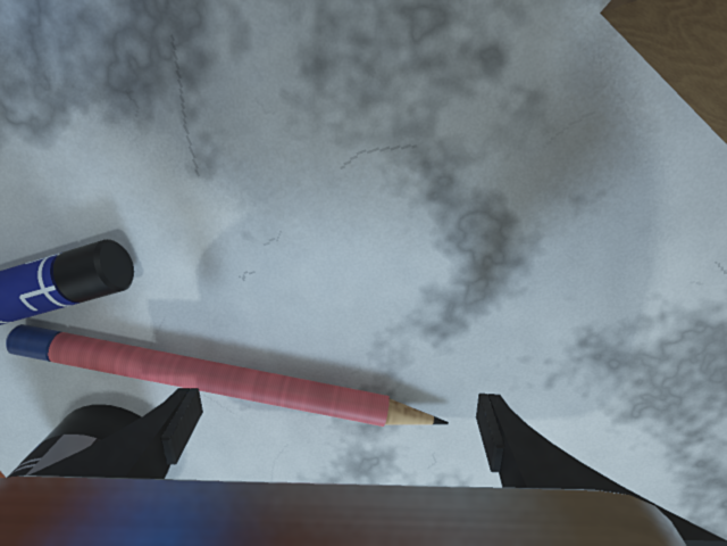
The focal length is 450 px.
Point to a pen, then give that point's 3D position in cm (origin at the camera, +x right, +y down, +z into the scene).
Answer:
(212, 377), at (-4.7, 3.3, 14.2)

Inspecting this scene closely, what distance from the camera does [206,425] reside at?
16.1 cm

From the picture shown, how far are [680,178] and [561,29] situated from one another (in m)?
0.050

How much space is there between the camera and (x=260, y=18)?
0.111 metres

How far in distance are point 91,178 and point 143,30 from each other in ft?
0.142

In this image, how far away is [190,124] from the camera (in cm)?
12.1

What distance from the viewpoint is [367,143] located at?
0.121 m

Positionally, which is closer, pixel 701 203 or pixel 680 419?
pixel 701 203

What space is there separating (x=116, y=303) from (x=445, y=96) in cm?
11.7

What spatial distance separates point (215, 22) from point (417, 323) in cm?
9.8

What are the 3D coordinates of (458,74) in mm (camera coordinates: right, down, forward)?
(24, -49, 113)

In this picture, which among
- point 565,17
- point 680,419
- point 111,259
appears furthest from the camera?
point 680,419

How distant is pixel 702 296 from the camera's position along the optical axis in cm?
13.2

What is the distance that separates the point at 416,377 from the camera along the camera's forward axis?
0.486ft

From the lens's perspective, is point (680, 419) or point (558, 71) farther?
point (680, 419)

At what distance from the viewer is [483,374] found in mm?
146

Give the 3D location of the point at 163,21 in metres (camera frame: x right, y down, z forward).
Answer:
(-0.050, -0.062, 0.112)

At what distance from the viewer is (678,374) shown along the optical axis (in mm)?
142
